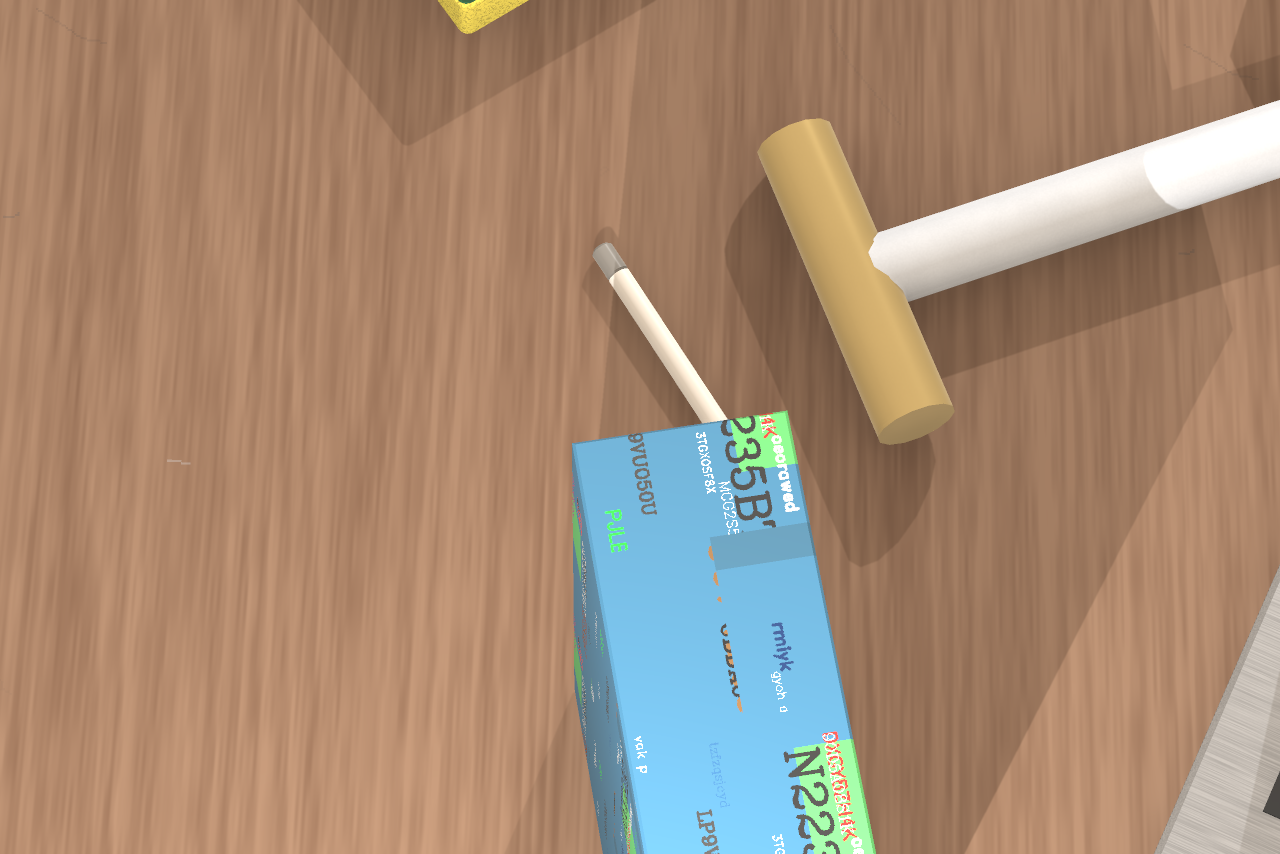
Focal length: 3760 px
The hammer at (978,239) lies at roughly 1.2 m from the camera.
The surface at (1178,296) lies at roughly 1.3 m from the camera.
The surface at (1019,243) lies at roughly 1.2 m from the camera.
The surface at (658,469) lies at roughly 1.0 m from the camera.
The surface at (914,363) lies at roughly 1.2 m from the camera.
The surface at (608,654) lies at roughly 1.0 m from the camera.
The surface at (741,528) lies at roughly 1.0 m from the camera.
